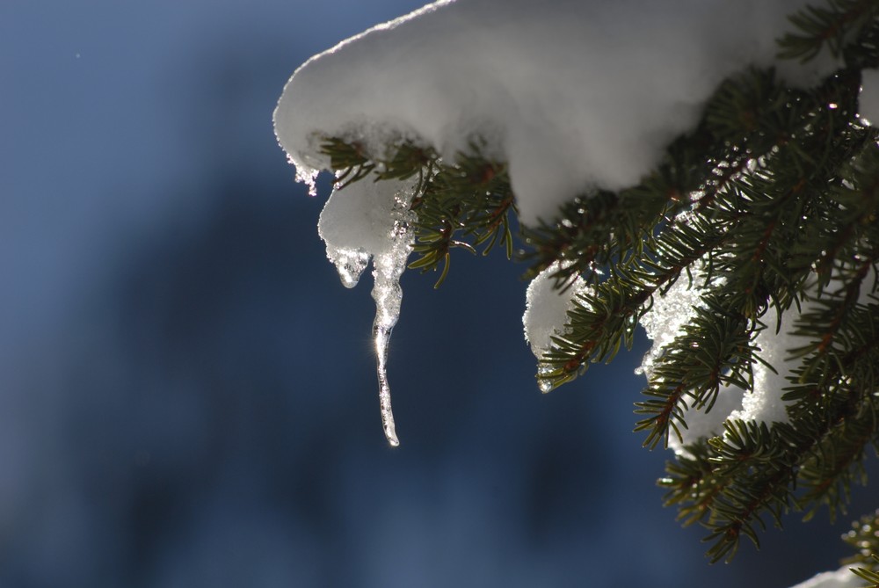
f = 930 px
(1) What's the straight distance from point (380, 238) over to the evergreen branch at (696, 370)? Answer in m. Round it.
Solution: 0.13 m
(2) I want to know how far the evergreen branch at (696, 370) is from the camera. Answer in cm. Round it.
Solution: 34 cm
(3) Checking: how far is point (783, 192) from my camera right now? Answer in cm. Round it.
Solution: 31 cm
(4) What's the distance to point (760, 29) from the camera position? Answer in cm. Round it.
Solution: 29 cm
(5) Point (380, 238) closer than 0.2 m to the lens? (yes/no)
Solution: No
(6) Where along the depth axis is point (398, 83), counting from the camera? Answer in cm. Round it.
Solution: 30 cm
